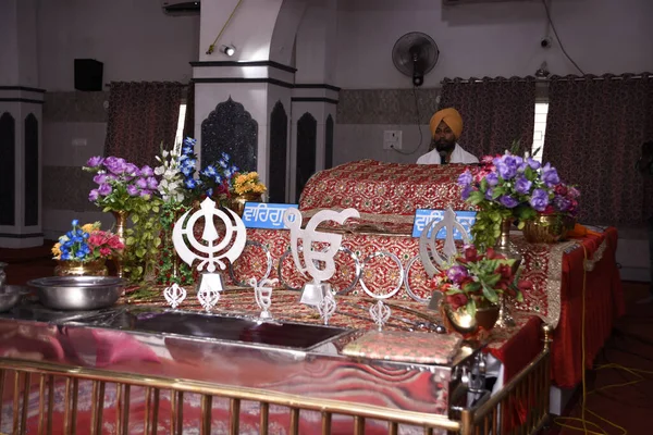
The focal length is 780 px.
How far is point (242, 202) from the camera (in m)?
5.086
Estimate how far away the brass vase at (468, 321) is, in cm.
302.3
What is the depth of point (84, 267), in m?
4.031
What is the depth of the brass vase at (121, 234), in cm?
450.4
